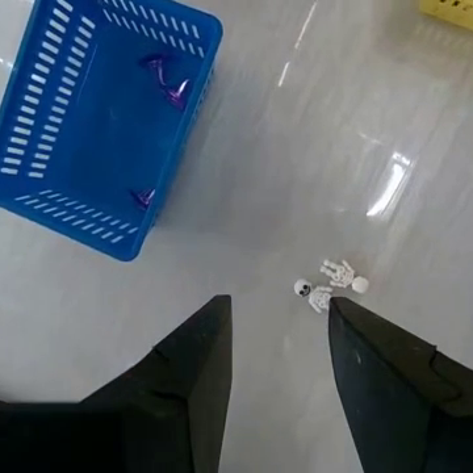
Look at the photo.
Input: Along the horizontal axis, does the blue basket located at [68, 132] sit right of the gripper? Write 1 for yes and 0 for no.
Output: 0
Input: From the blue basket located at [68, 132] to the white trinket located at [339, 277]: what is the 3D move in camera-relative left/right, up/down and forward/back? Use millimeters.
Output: 195 millimetres to the right, 105 millimetres down, 10 millimetres back
